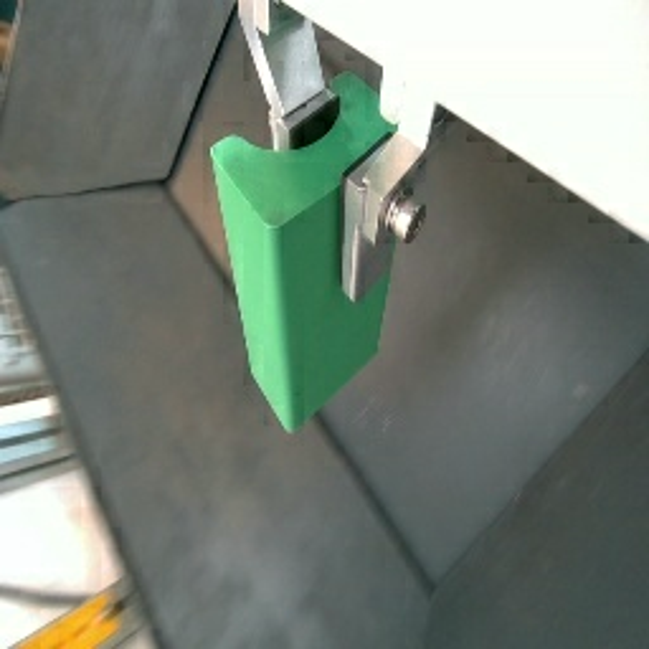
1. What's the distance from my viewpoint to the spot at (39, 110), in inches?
About 19.9 inches.
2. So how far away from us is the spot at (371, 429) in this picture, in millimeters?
About 396 millimeters.
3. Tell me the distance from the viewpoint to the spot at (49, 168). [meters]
About 0.535 meters.
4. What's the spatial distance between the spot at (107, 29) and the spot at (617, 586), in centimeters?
About 63.1 centimeters.
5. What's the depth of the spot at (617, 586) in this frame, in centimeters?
About 23.7 centimeters.
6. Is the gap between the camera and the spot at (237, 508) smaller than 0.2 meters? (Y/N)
N.
